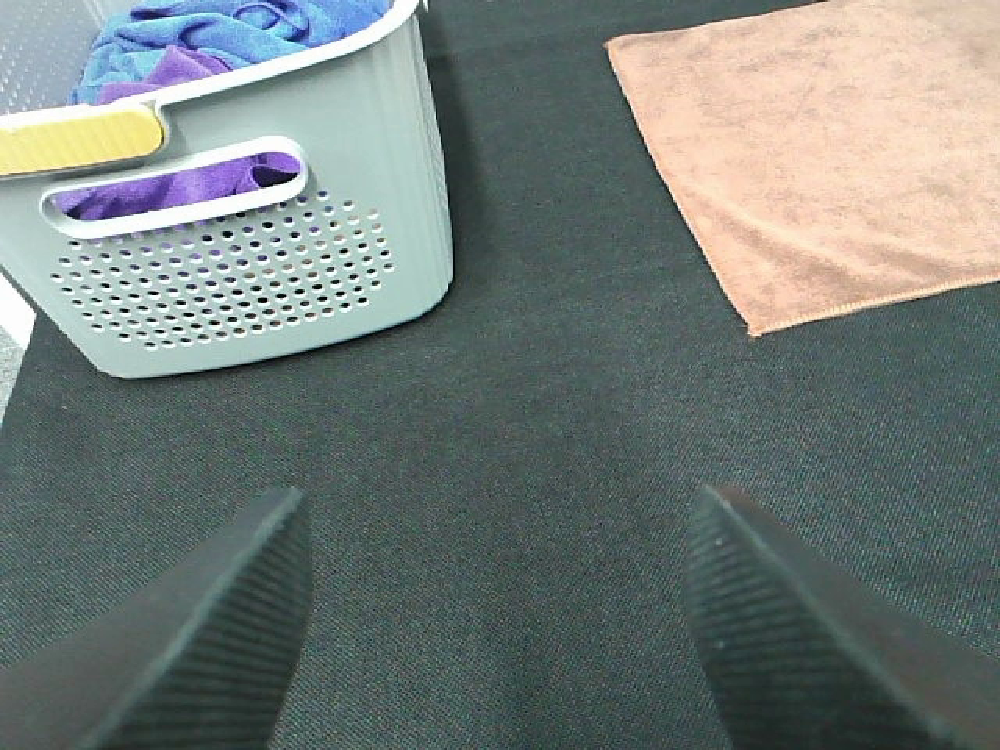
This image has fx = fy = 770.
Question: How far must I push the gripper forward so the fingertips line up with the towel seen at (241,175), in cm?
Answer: The remaining forward travel before the fingers are even with the towel seen at (241,175) is 31.6cm.

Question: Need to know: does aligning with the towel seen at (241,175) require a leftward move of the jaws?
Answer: yes

